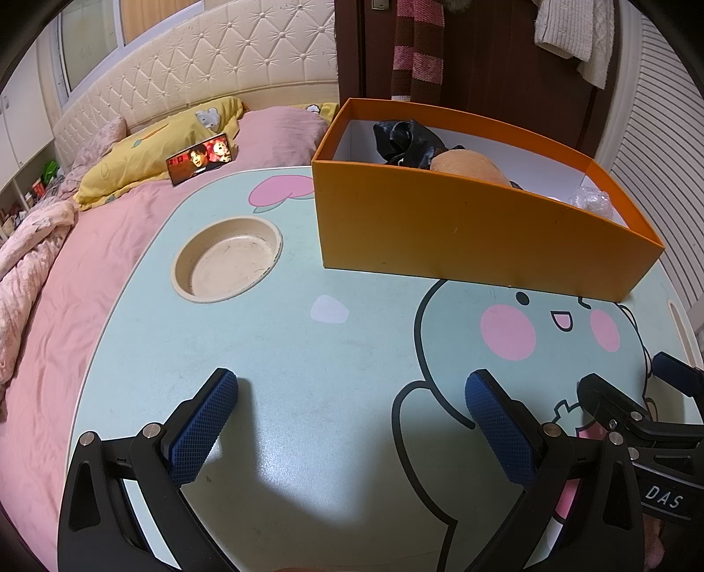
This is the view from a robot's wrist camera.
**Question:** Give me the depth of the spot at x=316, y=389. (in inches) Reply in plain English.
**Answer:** The distance from the camera to the spot at x=316, y=389 is 4 in.

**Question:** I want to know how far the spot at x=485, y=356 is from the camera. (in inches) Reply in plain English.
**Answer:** The distance between the lens and the spot at x=485, y=356 is 5 in.

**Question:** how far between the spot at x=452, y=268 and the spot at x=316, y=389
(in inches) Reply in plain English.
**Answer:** The spot at x=316, y=389 lies at a distance from the spot at x=452, y=268 of about 4 in.

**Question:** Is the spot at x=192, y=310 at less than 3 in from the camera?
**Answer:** nope

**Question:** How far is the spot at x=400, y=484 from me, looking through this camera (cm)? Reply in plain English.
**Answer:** Seen from the camera, the spot at x=400, y=484 lies at a depth of 9 cm.

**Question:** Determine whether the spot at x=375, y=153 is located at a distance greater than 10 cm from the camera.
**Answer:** yep

